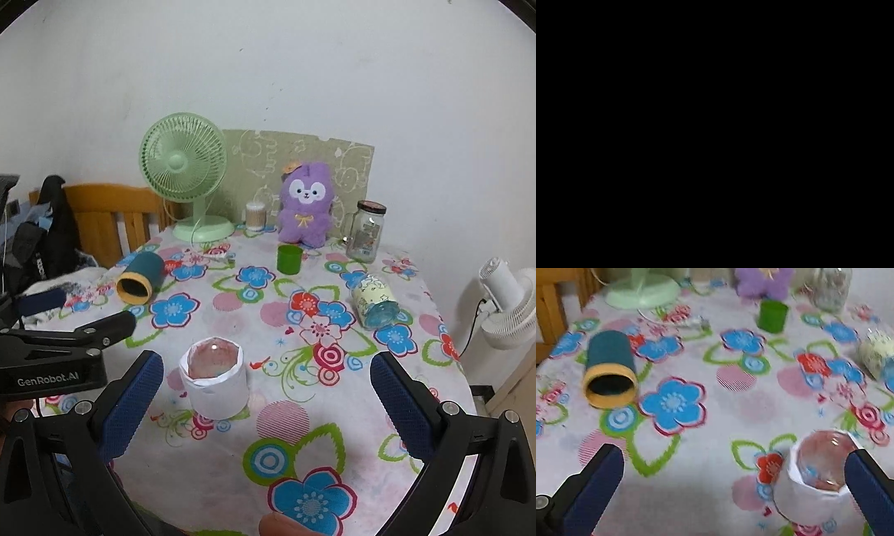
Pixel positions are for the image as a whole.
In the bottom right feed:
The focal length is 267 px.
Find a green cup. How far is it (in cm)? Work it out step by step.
Pixel: (773, 314)
Edges: (758, 313), (785, 320)
Size in pixels = √((785 − 758)² + (320 − 313)²) = 28 px
True size ≈ 4.9 cm
Distance from the camera = focal length × true size ÷ size in pixels = 267 × 4.9 ÷ 28 = 46.7 cm
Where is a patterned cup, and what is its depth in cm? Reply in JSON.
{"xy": [880, 353], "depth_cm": 36.3}
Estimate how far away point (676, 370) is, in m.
0.36
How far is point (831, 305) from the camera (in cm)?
56.7
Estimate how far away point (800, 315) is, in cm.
54.4
